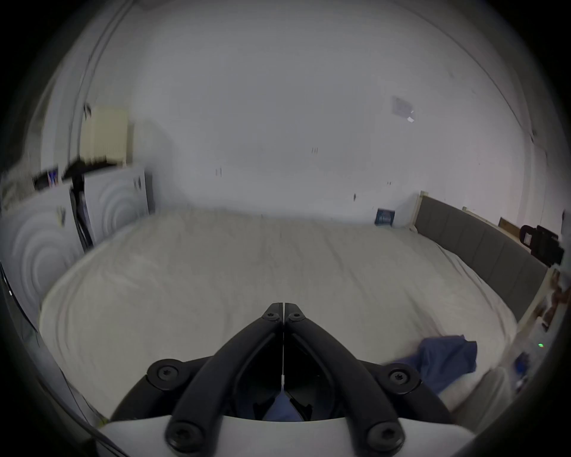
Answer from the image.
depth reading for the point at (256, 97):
90 cm.
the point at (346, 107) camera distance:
91 cm.
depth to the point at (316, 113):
94 cm.
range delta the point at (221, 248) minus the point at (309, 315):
24 cm.
